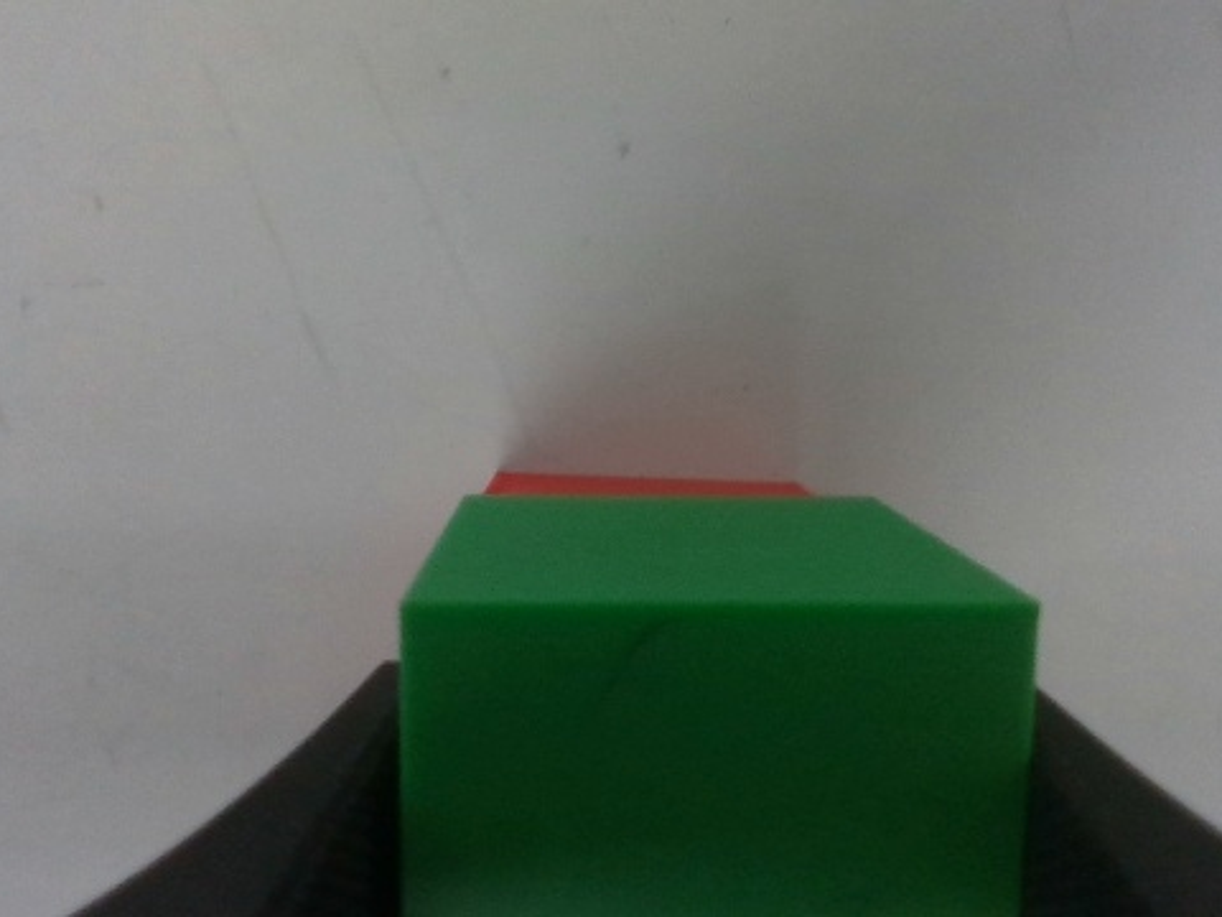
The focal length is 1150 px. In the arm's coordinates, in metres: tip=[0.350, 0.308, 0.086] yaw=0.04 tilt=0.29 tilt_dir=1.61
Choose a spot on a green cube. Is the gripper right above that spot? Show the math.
Green cube: at (714, 701)
Spot straight below the gripper: (686, 763)
Error right in the image ≈ 0.001 m
Error up in the image ≈ 0.012 m
Image right, in the arm's axes = (cos(yaw), sin(yaw)) = (cos(0.04), sin(0.04)) = (0.999, 0.040)
Image up, in the arm's axes = (-sin(yaw), cos(yaw)) = (-0.040, 0.999)
Move = error right × image right + error up × image up = 0.001 × (0.999, 0.040) + 0.012 × (-0.040, 0.999) = (0.001, 0.012) m
New position = tip + move = (0.350, 0.308) + (0.001, 0.012) = (0.351, 0.320) m
Length of the move = √(0.001² + 0.012²) = 0.012 m
Lined up (within 0.02 m)? 0.012 < 0.02, so yes
